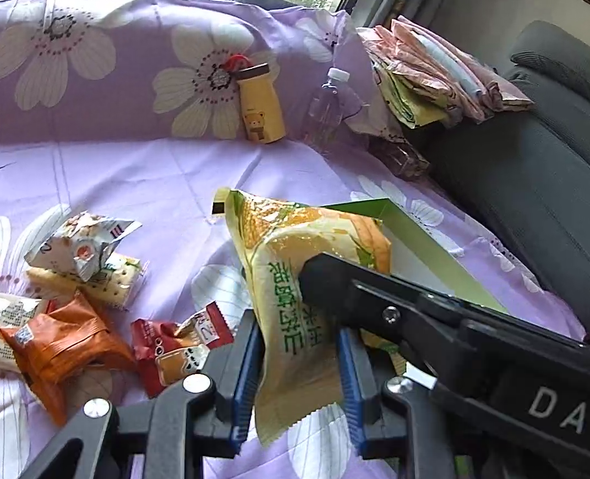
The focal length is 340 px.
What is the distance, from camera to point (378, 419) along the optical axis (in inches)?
2.80

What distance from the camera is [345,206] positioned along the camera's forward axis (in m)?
0.371

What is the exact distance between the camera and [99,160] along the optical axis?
0.379 m

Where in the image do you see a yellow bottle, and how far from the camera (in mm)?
[261, 110], 548 mm

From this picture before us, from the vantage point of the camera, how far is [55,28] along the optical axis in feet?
1.097

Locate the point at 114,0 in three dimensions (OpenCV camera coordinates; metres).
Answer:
(-0.311, -0.404, 0.404)

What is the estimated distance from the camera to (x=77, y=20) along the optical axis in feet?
1.163

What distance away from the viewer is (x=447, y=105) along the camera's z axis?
0.726m

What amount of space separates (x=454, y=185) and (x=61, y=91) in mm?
873

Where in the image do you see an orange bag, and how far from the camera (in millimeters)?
[63, 344], 169 millimeters

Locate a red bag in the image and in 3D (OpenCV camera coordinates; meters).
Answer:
[173,350], at (-0.089, 0.081, 0.226)

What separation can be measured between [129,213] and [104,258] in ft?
0.371

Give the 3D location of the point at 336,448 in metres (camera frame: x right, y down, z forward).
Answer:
(0.030, 0.160, 0.221)

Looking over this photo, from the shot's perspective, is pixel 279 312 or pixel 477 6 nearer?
pixel 279 312

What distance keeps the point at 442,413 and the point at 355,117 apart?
68.2 cm

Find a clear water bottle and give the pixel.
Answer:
(330, 108)

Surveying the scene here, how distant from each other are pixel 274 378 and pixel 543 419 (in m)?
0.086

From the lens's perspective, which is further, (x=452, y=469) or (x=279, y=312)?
(x=279, y=312)

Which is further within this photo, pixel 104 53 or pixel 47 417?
pixel 104 53

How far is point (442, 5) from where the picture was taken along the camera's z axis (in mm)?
1114

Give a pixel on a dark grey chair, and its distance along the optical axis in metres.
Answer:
[553,152], 0.670 metres

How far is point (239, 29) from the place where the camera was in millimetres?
538
